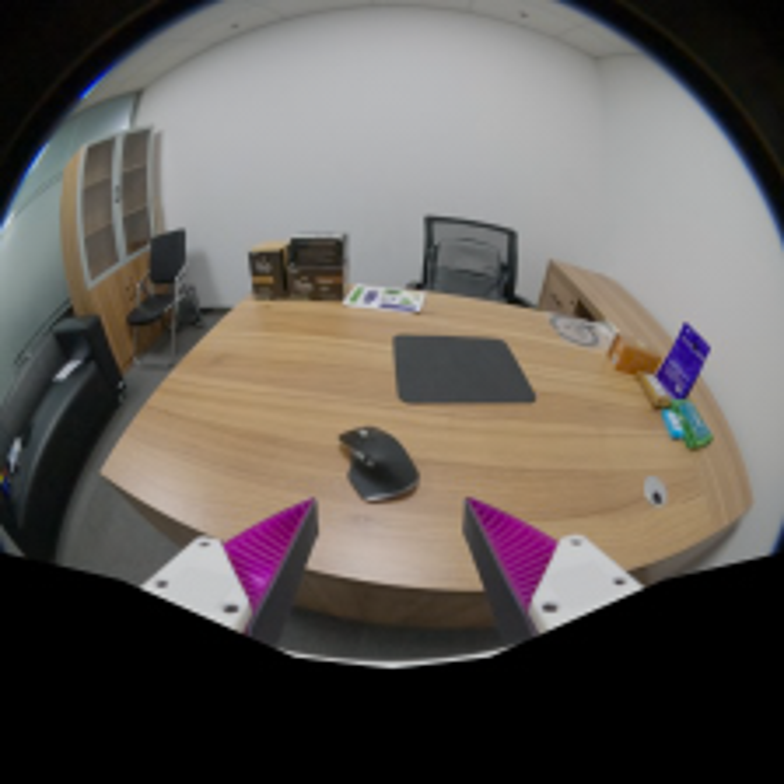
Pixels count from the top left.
Give your best guess for how wide the black mouse at (x=383, y=470) is. Report lengths in inches.
About 2.9 inches, judging by the image.
